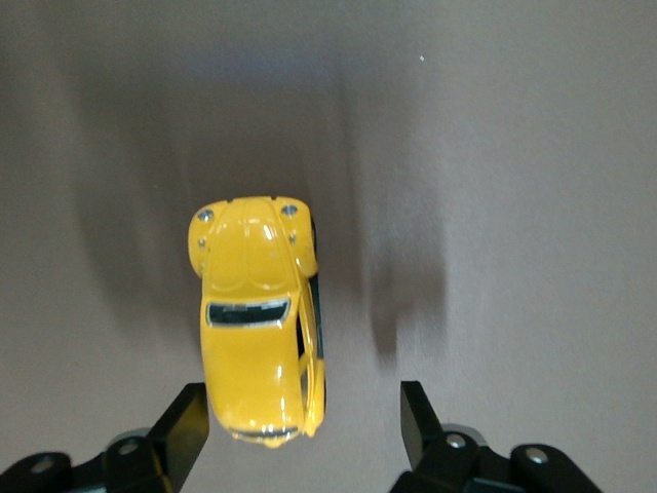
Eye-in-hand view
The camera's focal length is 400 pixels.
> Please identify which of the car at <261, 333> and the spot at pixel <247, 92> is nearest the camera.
the car at <261, 333>
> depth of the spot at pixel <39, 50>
150 millimetres
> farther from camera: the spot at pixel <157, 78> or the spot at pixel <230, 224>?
the spot at pixel <157, 78>
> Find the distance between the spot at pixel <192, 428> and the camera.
136 millimetres
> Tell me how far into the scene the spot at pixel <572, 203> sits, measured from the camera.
155 millimetres
